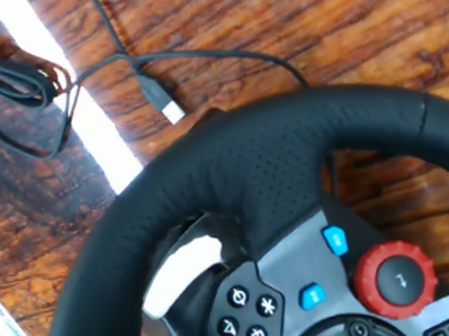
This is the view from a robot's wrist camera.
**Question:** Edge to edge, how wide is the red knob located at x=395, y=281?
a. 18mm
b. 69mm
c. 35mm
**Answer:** c

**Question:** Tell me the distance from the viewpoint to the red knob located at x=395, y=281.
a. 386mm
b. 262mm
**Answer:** b

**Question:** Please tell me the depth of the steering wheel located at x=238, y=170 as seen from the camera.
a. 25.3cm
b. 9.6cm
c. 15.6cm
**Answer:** a

